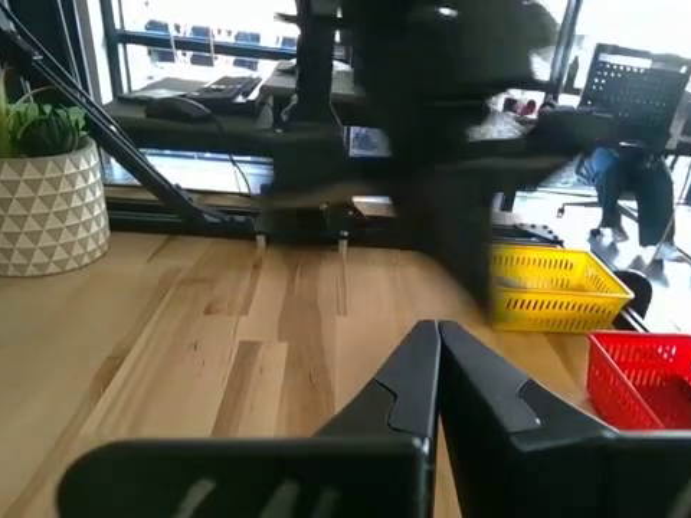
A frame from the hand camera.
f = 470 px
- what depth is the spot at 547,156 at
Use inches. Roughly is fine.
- 9 inches
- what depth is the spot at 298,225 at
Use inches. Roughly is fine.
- 25 inches
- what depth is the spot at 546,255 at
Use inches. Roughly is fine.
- 21 inches
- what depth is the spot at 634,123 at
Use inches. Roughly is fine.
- 80 inches
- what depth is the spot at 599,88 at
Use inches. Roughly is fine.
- 78 inches
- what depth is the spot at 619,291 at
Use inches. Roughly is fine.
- 18 inches
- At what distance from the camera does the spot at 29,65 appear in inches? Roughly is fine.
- 21 inches
